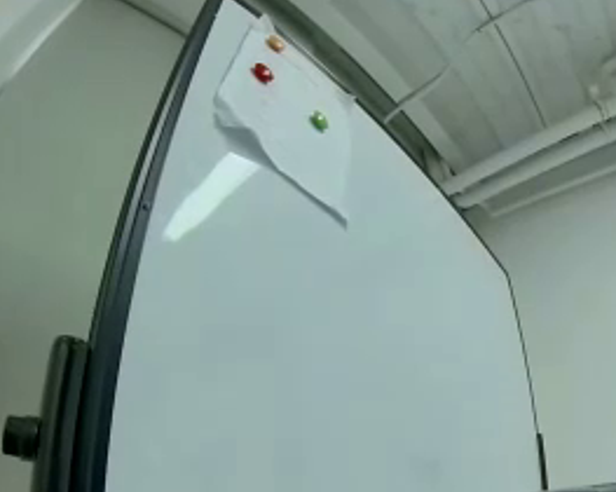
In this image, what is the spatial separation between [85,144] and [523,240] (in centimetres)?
231.1

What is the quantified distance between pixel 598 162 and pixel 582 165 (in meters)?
0.10

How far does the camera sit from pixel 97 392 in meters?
0.18

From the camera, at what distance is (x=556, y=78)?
1884 millimetres

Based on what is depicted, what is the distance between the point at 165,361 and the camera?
0.22 m

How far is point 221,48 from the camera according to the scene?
43.8 cm

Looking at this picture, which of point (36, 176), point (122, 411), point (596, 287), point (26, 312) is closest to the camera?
point (122, 411)

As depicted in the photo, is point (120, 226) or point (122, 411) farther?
point (120, 226)

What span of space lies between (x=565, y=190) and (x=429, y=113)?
99.4cm

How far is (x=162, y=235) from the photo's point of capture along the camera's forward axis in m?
0.26

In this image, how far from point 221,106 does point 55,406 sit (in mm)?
323

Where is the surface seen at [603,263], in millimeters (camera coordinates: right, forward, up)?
(1643, 1679, 9)

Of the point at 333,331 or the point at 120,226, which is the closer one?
the point at 120,226

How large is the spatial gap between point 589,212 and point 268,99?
7.299ft

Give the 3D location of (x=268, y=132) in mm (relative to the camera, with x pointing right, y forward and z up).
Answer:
(-45, 423, 133)

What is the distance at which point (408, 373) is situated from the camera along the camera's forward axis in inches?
17.16

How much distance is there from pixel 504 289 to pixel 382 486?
997 mm

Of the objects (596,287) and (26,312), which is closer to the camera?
(26,312)

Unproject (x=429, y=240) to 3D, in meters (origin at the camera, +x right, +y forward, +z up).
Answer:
(0.236, 0.684, 0.018)

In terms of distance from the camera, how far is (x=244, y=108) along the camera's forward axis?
409 millimetres

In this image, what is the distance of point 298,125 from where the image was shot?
0.49 metres

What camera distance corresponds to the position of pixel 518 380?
89.8 cm

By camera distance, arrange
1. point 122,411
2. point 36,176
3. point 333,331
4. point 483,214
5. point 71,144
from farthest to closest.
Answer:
point 483,214, point 71,144, point 36,176, point 333,331, point 122,411
